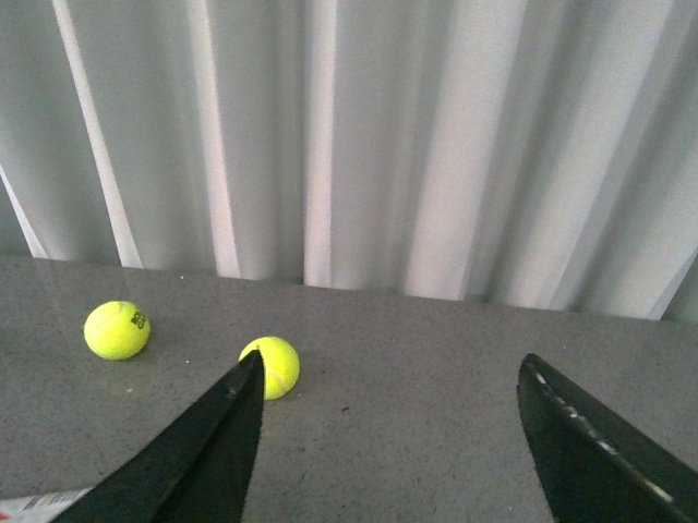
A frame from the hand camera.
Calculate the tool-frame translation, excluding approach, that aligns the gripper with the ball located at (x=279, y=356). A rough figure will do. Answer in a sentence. Go 0.08 metres to the left and 0.25 metres down.
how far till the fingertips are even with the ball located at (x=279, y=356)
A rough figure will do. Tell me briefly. Approx. 0.28 metres.
